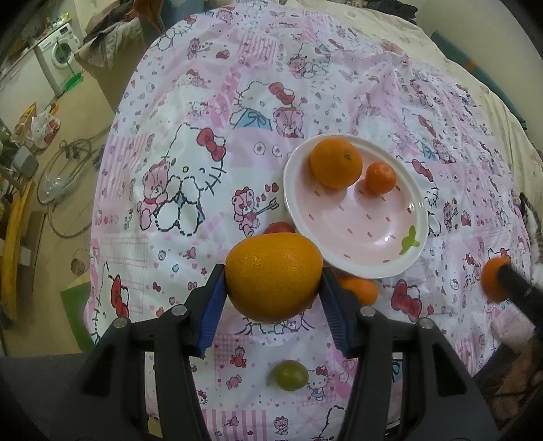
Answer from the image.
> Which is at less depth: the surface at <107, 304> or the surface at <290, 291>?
surface at <290, 291>
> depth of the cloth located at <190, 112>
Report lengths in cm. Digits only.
23.5
